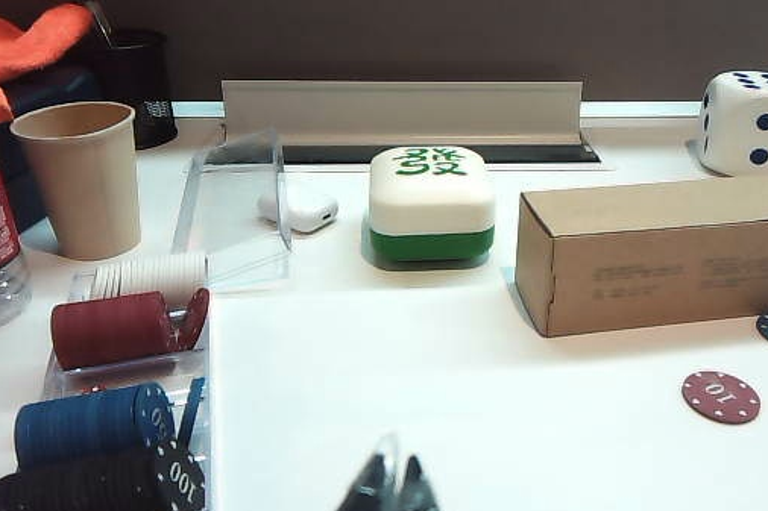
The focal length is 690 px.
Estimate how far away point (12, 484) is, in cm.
25.2
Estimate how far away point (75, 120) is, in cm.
48.5
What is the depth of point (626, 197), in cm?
42.7
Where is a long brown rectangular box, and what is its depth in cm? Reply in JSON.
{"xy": [613, 258], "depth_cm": 39.3}
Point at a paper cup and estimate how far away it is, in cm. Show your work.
Pixel: (79, 149)
Endpoints: (71, 104), (80, 258)
Size in the image = √((80 − 71)² + (258 − 104)²) = 154 px
Physical size ≈ 10.8 cm
Depth = focal length × physical size / size in the image = 690 × 10.8 / 154 = 48.4 cm
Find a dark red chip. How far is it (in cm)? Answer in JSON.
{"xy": [721, 396], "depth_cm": 36.0}
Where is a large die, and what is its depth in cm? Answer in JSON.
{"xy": [755, 129], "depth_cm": 60.6}
